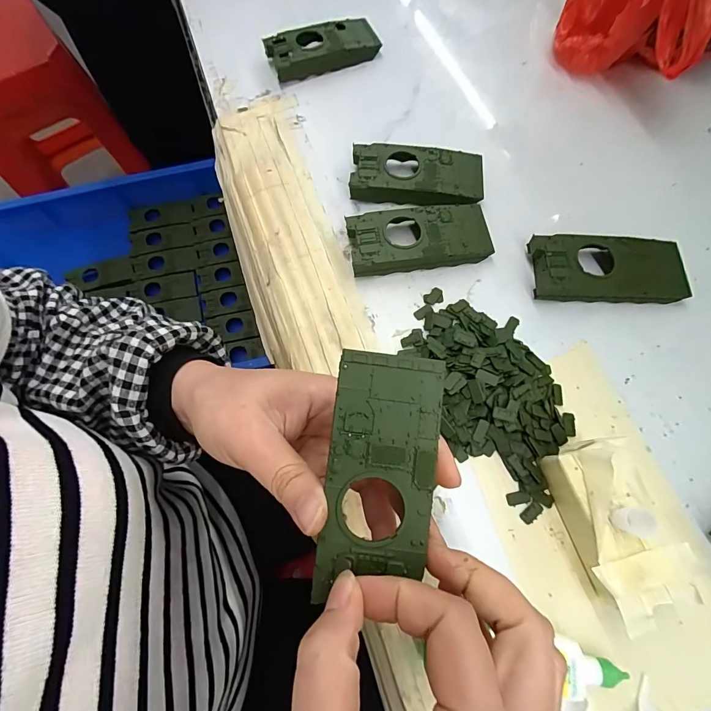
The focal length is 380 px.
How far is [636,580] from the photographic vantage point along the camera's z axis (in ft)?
0.619

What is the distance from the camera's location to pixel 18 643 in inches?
5.54

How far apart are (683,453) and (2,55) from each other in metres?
1.270

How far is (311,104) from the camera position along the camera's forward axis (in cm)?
35.7

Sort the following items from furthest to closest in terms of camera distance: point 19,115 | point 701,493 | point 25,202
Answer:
point 19,115 → point 25,202 → point 701,493

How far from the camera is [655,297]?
0.877 ft

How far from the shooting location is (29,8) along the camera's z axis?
0.779 m

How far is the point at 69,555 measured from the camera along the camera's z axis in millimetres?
164

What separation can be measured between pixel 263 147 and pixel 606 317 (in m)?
0.309

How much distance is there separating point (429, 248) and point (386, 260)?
0.106 feet

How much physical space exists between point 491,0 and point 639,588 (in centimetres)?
69.3

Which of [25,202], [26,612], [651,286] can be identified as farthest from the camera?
[25,202]

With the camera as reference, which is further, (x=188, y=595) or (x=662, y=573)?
(x=188, y=595)

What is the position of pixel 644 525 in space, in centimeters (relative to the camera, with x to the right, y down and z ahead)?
(13.9, 8.2, 18.4)

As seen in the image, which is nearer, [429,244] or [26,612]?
[26,612]

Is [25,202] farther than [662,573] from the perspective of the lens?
Yes

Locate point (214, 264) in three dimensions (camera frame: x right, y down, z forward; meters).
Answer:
(-0.227, -0.147, 0.617)

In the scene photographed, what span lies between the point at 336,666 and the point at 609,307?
275mm

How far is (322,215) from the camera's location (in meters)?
0.312

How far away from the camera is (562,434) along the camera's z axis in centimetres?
24.2

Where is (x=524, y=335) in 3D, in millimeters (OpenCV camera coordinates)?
(119, -14, 270)

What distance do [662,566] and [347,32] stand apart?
0.475 meters

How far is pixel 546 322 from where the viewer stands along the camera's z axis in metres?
0.272
